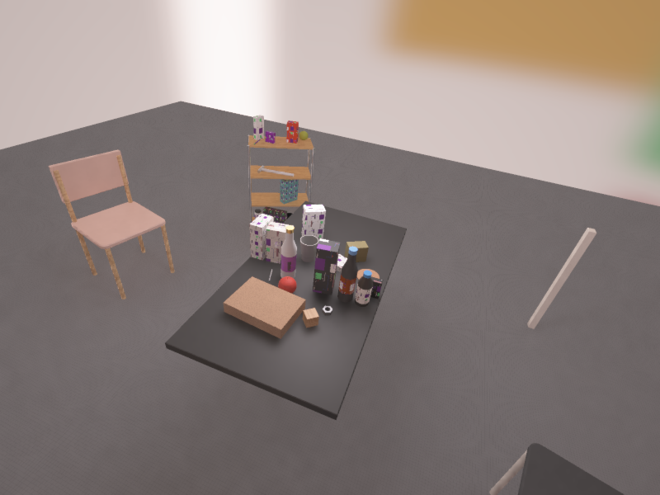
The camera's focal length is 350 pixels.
The image puts the cup at pixel (308, 250) at a depth of 1.5 m.
Between the box at pixel (313, 220) and the bottle at pixel (289, 254), the one closer to the camera is the bottle.
The Euclidean distance from the block at pixel (310, 318) to the box at pixel (313, 220) measures 0.5 m.
